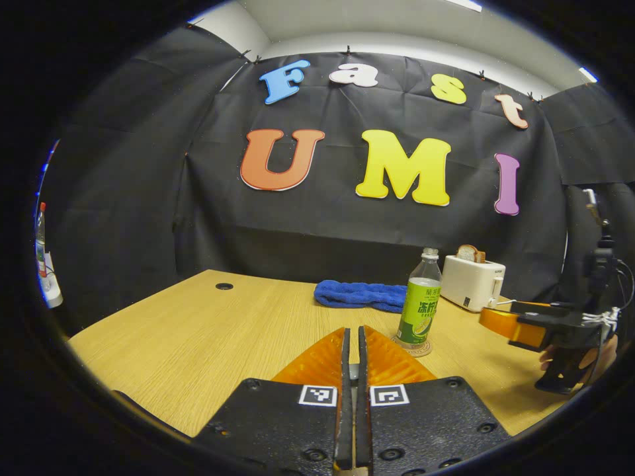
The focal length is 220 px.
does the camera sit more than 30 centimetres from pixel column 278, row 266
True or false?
true
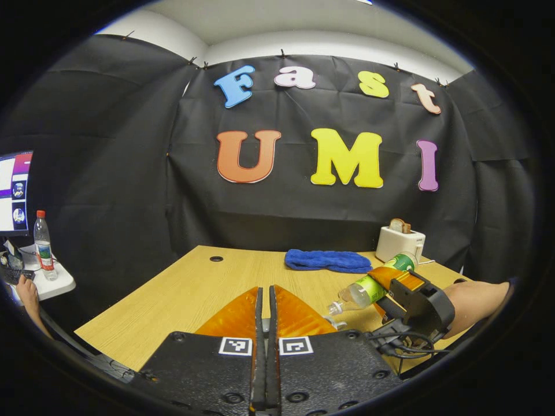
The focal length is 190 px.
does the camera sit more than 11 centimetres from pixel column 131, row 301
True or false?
true
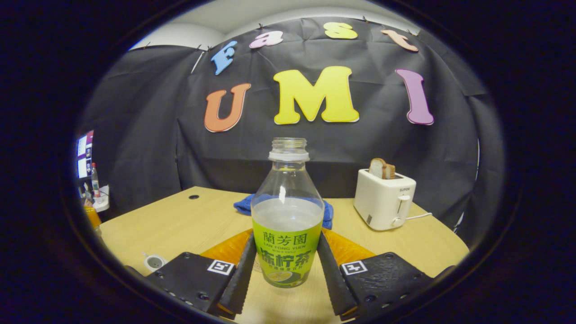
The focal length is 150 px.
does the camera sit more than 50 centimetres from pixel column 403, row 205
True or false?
false
